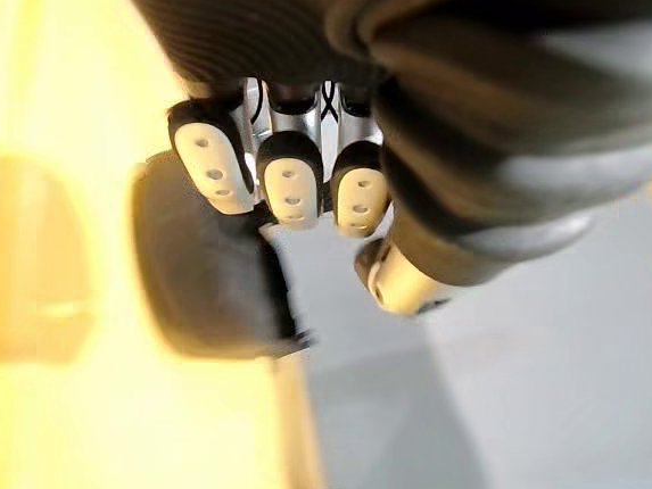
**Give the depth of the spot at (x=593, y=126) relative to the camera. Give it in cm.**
4.6 cm

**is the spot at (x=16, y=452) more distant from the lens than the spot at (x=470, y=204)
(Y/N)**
Y

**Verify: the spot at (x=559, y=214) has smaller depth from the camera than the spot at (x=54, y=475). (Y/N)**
Y

